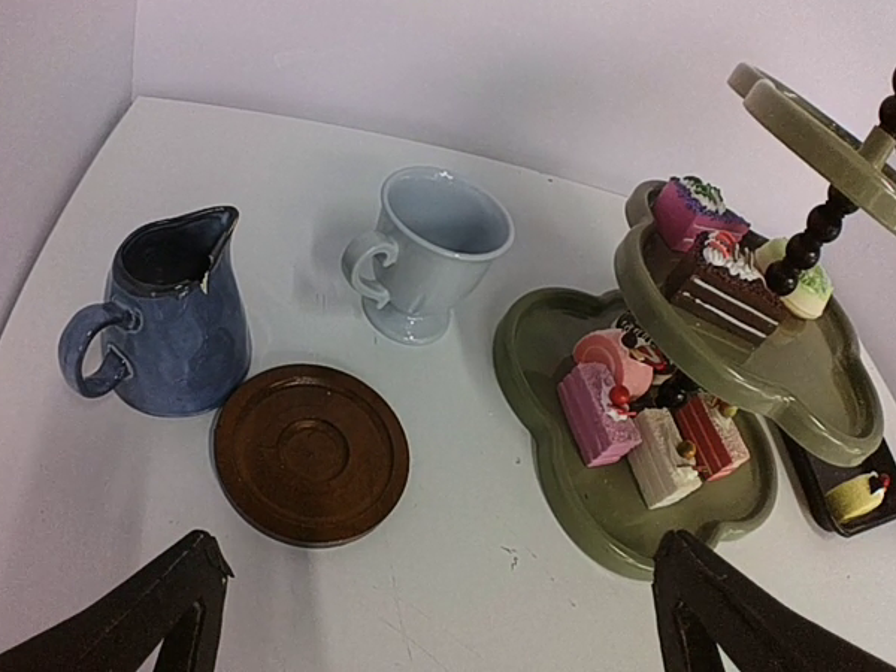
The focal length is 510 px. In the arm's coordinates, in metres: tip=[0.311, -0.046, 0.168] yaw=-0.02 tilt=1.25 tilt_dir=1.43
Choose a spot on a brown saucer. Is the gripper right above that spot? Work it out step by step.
Brown saucer: at (311, 456)
Spot straight below the gripper: (322, 644)
Gap right in the picture ≈ -0.019 m
Gap up in the picture ≈ 0.101 m
Picture right, in the arm's axes = (cos(yaw), sin(yaw)) = (cos(-0.02), sin(-0.02)) = (1.000, -0.020)
Picture up, in the arm's axes = (-sin(yaw), cos(yaw)) = (0.020, 1.000)
Move = gap right × picture right + gap up × picture up = -0.019 × (1.000, -0.020) + 0.101 × (0.020, 1.000) = (-0.017, 0.101) m
New position = tip + move = (0.311, -0.046) + (-0.017, 0.101) = (0.294, 0.055) m
Length of the move = √((-0.017)² + 0.101²) = 0.102 m
Lined up (within 0.02 m)? 0.102 ≥ 0.02, so no
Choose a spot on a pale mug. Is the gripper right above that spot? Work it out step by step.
Pale mug: at (429, 254)
Spot straight below the gripper: (322, 644)
Gap right in the picture ≈ 0.019 m
Gap up in the picture ≈ 0.192 m
Picture right, in the arm's axes = (cos(yaw), sin(yaw)) = (cos(-0.02), sin(-0.02)) = (1.000, -0.020)
Picture up, in the arm's axes = (-sin(yaw), cos(yaw)) = (0.020, 1.000)
Move = gap right × picture right + gap up × picture up = 0.019 × (1.000, -0.020) + 0.192 × (0.020, 1.000) = (0.023, 0.192) m
New position = tip + move = (0.311, -0.046) + (0.023, 0.192) = (0.334, 0.146) m
Length of the move = √(0.023² + 0.192²) = 0.193 m
Lined up (within 0.02 m)? 0.193 ≥ 0.02, so no
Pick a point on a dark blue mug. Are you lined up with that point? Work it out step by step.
Dark blue mug: at (166, 321)
Spot straight below the gripper: (322, 644)
Gap right in the picture ≈ -0.104 m
Gap up in the picture ≈ 0.119 m
Picture right, in the arm's axes = (cos(yaw), sin(yaw)) = (cos(-0.02), sin(-0.02)) = (1.000, -0.020)
Picture up, in the arm's axes = (-sin(yaw), cos(yaw)) = (0.020, 1.000)
Move = gap right × picture right + gap up × picture up = -0.104 × (1.000, -0.020) + 0.119 × (0.020, 1.000) = (-0.102, 0.121) m
New position = tip + move = (0.311, -0.046) + (-0.102, 0.121) = (0.209, 0.075) m
Length of the move = √((-0.102)² + 0.121²) = 0.158 m
Lined up (within 0.02 m)? 0.158 ≥ 0.02, so no
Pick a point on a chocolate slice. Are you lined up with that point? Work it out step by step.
Chocolate slice: at (722, 291)
Spot straight below the gripper: (322, 644)
Gap right in the picture ≈ 0.166 m
Gap up in the picture ≈ 0.152 m
Picture right, in the arm's axes = (cos(yaw), sin(yaw)) = (cos(-0.02), sin(-0.02)) = (1.000, -0.020)
Picture up, in the arm's axes = (-sin(yaw), cos(yaw)) = (0.020, 1.000)
Move = gap right × picture right + gap up × picture up = 0.166 × (1.000, -0.020) + 0.152 × (0.020, 1.000) = (0.169, 0.149) m
New position = tip + move = (0.311, -0.046) + (0.169, 0.149) = (0.480, 0.103) m
Length of the move = √(0.169² + 0.149²) = 0.225 m
Lined up (within 0.02 m)? 0.225 ≥ 0.02, so no
